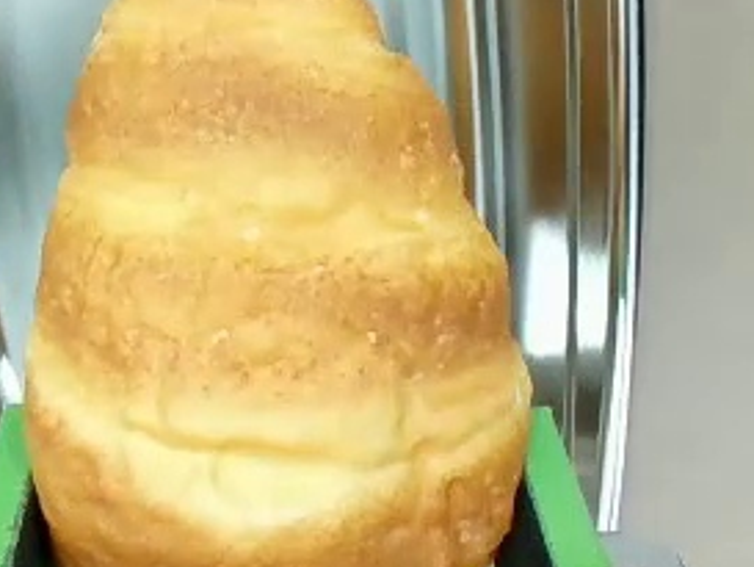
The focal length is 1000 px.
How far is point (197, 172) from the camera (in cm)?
10.6
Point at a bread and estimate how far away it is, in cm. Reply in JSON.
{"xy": [283, 391], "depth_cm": 9.9}
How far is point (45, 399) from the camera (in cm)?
10.9
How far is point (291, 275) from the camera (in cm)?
10.1
